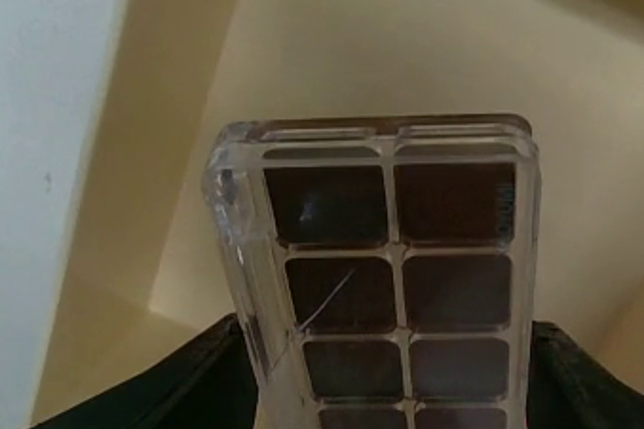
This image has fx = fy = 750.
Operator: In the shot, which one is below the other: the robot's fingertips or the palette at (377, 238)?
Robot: the robot's fingertips
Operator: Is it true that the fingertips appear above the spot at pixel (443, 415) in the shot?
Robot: yes
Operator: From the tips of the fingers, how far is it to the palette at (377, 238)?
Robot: 3.2cm
